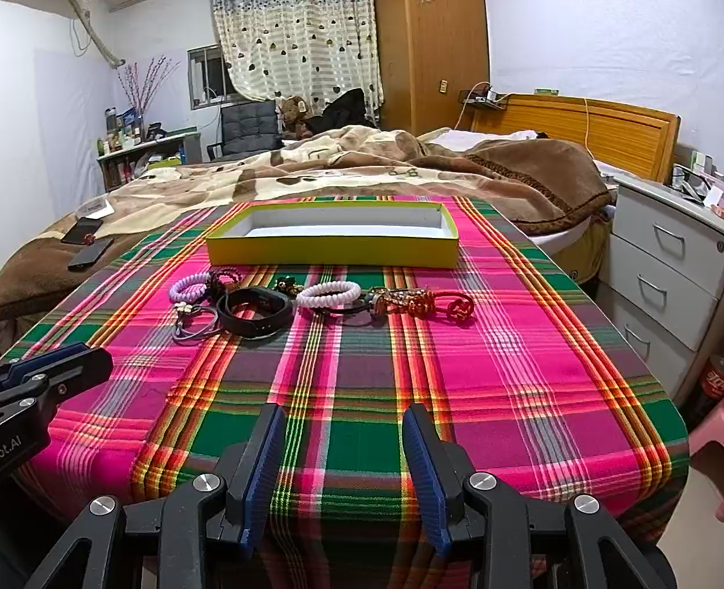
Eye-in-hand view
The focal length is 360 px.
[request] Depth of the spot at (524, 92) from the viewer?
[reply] Approximately 1.659 m.
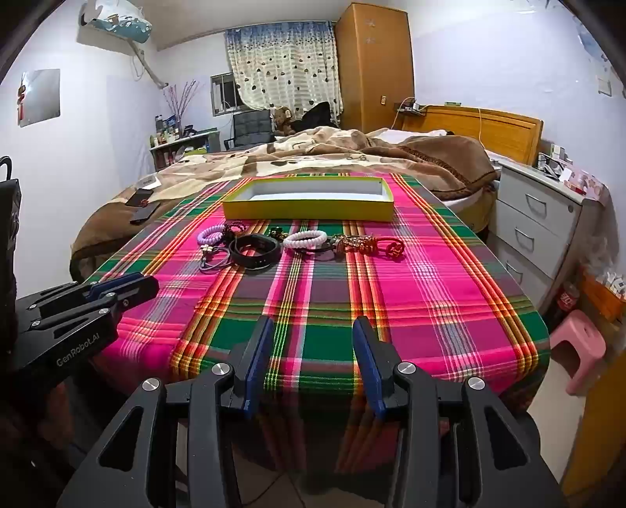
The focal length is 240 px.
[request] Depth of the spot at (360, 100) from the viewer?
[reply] Approximately 1.838 m.
